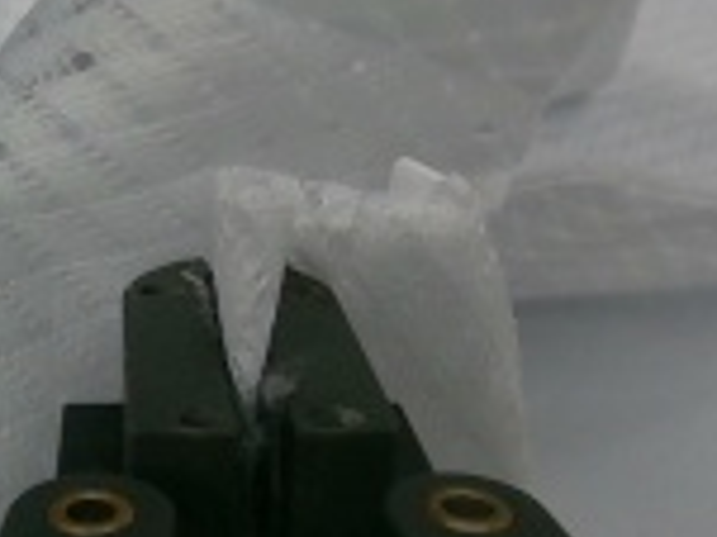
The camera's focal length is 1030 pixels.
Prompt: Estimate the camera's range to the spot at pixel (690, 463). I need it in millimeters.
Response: Maybe 182 mm.

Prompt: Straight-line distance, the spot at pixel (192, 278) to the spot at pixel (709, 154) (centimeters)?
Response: 13.5 cm

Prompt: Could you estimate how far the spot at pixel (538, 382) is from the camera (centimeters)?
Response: Close to 18.9 cm.

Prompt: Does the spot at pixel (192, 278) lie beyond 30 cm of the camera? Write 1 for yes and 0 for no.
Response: 0

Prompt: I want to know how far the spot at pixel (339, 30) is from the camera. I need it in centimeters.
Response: About 12.4 cm.

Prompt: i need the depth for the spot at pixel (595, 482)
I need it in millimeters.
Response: Depth: 180 mm.

